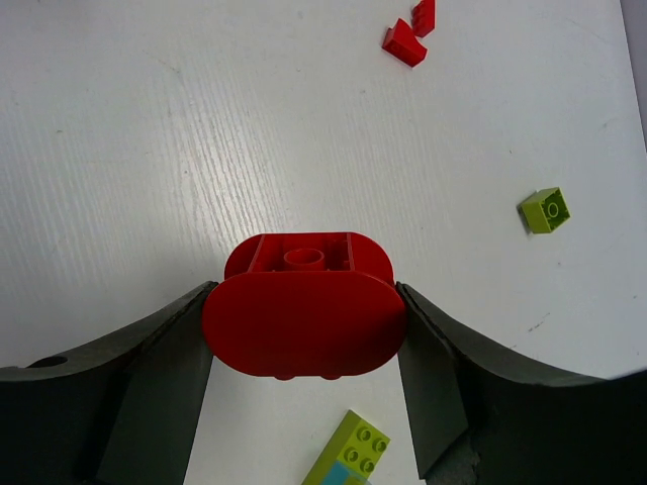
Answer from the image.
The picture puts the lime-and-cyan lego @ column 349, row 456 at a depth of 0.27 metres.
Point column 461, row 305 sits 0.34 metres from the camera.
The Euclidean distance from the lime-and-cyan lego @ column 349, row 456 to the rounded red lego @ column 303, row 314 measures 0.20 metres.
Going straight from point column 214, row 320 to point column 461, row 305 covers 0.27 metres.
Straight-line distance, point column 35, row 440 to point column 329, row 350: 0.08 metres.
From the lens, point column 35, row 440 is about 0.06 metres away.
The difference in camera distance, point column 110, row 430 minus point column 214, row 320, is -0.04 metres.
